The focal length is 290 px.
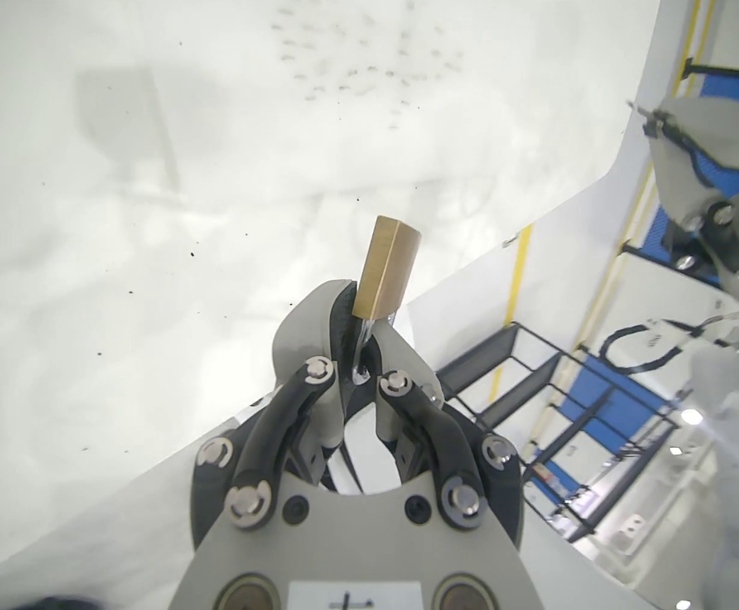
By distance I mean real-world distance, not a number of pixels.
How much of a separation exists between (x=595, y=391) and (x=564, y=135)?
4628 millimetres

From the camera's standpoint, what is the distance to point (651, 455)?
4.635 ft

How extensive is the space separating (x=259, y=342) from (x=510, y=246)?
68.43 inches

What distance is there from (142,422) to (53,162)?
0.210m

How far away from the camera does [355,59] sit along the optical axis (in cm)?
18.1

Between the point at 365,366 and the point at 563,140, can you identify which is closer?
the point at 365,366

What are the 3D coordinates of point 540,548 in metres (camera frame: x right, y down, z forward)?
(0.207, 0.294, 0.326)

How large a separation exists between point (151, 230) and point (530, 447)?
22.310 ft

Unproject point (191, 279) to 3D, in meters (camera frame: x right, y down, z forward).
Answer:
(-0.127, -0.018, 0.201)

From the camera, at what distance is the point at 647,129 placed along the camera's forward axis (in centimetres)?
11.5

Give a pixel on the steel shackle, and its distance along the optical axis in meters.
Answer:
(361, 340), 0.106 meters

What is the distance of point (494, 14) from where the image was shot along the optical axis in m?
0.212

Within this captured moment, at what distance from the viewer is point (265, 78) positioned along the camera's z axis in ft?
0.529

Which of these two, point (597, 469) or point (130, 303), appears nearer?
point (130, 303)

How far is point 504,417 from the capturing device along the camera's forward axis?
195.4cm

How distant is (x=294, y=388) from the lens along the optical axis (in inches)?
3.09

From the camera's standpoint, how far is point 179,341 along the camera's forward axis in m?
0.221

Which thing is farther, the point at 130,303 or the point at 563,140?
the point at 563,140
